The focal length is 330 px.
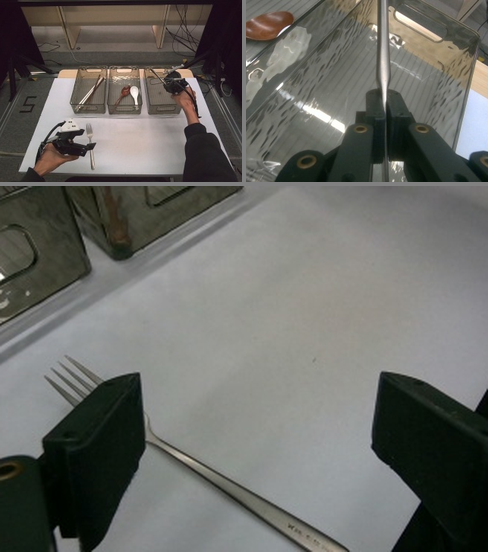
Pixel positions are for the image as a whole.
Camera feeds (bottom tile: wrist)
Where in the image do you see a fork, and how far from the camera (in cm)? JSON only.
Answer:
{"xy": [216, 480], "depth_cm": 18.5}

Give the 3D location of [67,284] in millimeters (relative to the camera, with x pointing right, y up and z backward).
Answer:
(-125, 60, -230)

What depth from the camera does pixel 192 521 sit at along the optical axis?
175mm

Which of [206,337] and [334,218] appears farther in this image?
[334,218]

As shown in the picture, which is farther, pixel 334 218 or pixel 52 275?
pixel 334 218

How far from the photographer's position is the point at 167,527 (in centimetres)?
17.2

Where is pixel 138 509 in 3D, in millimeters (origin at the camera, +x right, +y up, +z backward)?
(-57, -75, -174)

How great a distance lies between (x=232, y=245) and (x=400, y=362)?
0.160 m

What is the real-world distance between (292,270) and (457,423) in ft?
0.723

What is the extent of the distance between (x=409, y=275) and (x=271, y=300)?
0.129 meters

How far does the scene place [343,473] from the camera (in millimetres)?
199

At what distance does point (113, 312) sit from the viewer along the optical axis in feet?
0.753

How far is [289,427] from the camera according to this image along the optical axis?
207 millimetres

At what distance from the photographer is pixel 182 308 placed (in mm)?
239

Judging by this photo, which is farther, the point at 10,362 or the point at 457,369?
the point at 457,369

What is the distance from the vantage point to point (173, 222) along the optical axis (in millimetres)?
265

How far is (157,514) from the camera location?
0.174 metres

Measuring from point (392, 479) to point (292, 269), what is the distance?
0.172 m
